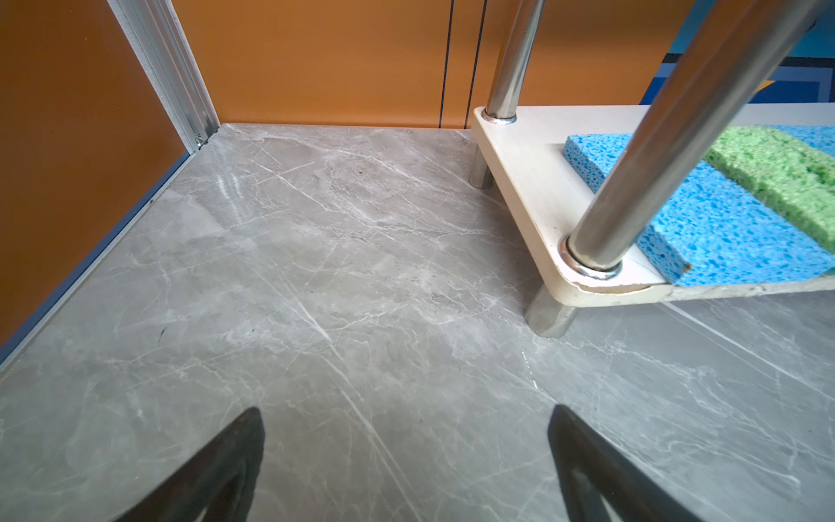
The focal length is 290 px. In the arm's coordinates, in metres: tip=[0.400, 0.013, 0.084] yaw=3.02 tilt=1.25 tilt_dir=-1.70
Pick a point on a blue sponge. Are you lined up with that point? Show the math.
Blue sponge: at (705, 216)
Where the gripper would land, going straight down: (400, 475)
Gap right in the picture ≈ 0.158 m
Gap up in the picture ≈ 0.091 m
Picture right, in the arm's axes = (cos(yaw), sin(yaw)) = (cos(3.02), sin(3.02)) = (-0.993, 0.121)
Picture up, in the arm's axes = (-sin(yaw), cos(yaw)) = (-0.121, -0.993)
Move = gap right × picture right + gap up × picture up = 0.158 × (-0.993, 0.121) + 0.091 × (-0.121, -0.993) = (-0.168, -0.071) m
New position = tip + move = (0.400, 0.013) + (-0.168, -0.071) = (0.232, -0.058) m
Distance to move = √((-0.168)² + (-0.071)²) = 0.182 m
Lined up (within 0.02 m)? 0.182 ≥ 0.02, so no
